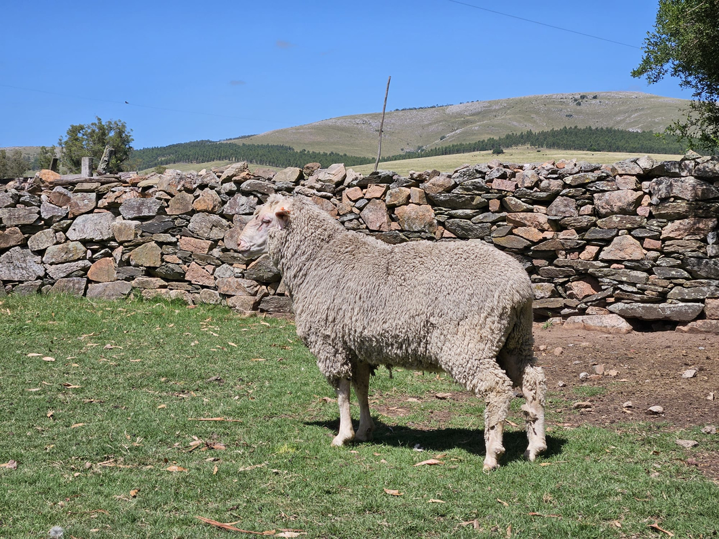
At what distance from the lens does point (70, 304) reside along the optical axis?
10.7m

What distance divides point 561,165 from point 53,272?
930cm

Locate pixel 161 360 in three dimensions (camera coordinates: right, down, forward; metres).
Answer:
(-2.51, 1.15, 7.82)

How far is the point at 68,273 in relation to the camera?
11633 mm

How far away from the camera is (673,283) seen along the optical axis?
352 inches

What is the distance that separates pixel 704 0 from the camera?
7652mm

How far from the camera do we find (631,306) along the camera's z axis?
9180 millimetres

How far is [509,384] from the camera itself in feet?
14.6

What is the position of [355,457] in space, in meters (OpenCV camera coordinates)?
(-0.04, 1.50, 4.91)

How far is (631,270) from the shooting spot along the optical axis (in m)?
9.22

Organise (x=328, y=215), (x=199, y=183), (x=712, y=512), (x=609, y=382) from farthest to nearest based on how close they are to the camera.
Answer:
1. (x=199, y=183)
2. (x=609, y=382)
3. (x=328, y=215)
4. (x=712, y=512)

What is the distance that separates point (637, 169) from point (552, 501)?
657 centimetres

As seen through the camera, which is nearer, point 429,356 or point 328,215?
point 429,356

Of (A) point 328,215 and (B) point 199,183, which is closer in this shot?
(A) point 328,215

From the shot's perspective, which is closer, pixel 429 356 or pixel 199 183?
pixel 429 356

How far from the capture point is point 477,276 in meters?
4.59

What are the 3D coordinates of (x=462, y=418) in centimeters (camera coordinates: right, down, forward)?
(100, 145, 602)

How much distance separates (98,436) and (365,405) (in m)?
2.27

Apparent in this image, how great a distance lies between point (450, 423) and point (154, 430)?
270cm

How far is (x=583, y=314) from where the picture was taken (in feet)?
31.6

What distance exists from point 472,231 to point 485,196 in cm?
60

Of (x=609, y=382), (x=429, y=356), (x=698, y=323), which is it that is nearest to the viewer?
(x=429, y=356)

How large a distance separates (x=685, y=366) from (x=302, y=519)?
5.08m
